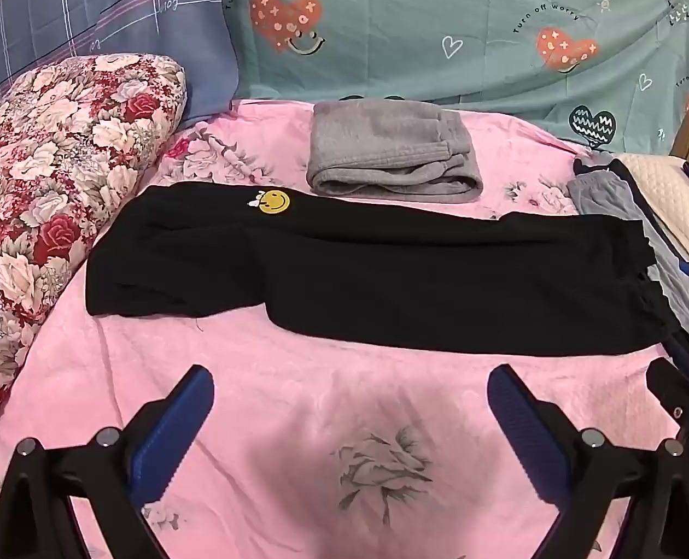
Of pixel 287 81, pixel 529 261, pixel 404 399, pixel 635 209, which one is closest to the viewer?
pixel 404 399

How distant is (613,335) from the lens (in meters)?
0.31

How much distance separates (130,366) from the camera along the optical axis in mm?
276

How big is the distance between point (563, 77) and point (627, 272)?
46.8 cm

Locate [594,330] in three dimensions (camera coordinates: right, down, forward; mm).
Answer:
(294, 62, 314)

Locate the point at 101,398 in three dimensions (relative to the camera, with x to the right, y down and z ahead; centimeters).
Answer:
(-23.2, 11.5, 24.6)

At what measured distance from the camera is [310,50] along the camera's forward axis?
0.56 metres

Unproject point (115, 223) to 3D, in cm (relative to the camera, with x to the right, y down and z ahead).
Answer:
(-29.9, -7.1, 36.3)

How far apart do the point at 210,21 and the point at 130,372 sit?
2.017 feet

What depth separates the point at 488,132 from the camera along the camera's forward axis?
1.911ft

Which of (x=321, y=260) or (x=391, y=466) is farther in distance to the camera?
(x=321, y=260)

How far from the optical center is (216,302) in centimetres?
32.7

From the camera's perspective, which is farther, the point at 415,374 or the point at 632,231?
the point at 632,231

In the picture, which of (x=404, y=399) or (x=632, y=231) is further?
(x=632, y=231)

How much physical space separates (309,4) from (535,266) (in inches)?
23.56

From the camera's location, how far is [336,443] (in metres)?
0.24

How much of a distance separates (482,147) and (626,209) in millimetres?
309

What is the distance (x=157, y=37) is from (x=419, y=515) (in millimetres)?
859

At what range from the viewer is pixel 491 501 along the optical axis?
200 millimetres

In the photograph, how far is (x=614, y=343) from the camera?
0.30 m

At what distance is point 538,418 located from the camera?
0.08m

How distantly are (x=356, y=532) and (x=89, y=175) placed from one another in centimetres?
51.8

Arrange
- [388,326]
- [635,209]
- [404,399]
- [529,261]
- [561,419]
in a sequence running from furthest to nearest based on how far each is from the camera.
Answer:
[635,209] > [529,261] > [388,326] > [404,399] > [561,419]
